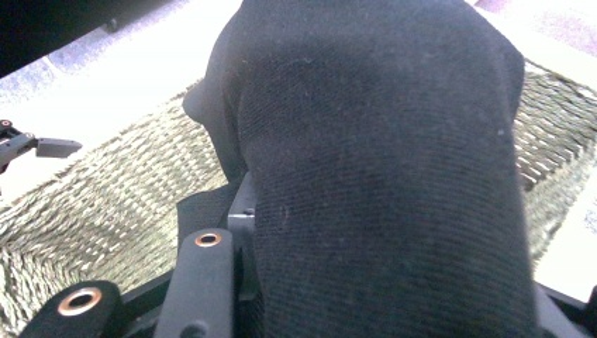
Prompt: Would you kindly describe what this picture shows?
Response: A dark piece of ribbed cloth is seen close up by a robot gripper, with a woven, basket-like item behind it.

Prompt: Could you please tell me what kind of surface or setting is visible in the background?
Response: There is a woven, straw-like surface in the background, with bright, pale areas beyond it.

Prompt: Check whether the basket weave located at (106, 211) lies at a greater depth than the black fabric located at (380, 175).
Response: Yes

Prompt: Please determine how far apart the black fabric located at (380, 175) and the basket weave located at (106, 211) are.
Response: 26 centimetres

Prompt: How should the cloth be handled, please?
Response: Grip a fold and lift gently.

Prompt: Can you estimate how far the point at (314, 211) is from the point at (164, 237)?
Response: 27 centimetres

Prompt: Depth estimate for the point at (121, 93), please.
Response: 118 centimetres

